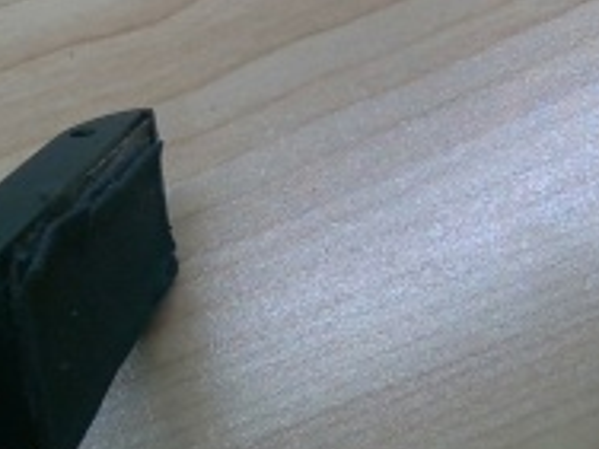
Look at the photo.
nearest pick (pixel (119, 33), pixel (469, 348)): pixel (469, 348)
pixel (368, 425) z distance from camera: 9.8 centimetres
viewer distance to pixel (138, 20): 12.4 centimetres
